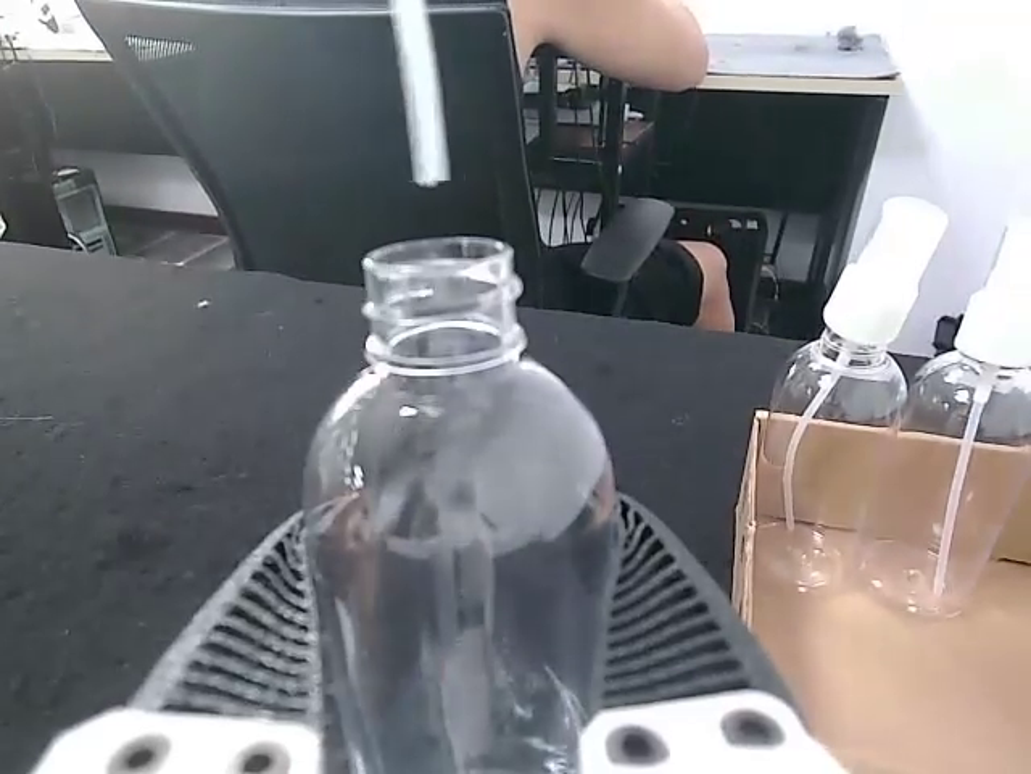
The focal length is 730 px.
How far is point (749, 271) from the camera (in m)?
1.58
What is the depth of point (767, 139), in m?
1.62
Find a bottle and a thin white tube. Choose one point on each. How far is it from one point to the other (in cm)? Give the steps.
Bottle: at (843, 378), depth ≈ 25.1 cm
Thin white tube: at (983, 391), depth ≈ 23.8 cm
Gap across the image ≈ 4.0 cm
Depth gap = 25.1 - 23.8 = 1.3 cm
Straight-line distance = √(gap across the image² + depth gap²) = √(4.0² + 1.3²) = 4.2 cm
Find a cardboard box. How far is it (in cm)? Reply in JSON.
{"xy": [907, 694], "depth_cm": 23.7}
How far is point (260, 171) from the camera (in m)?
0.76
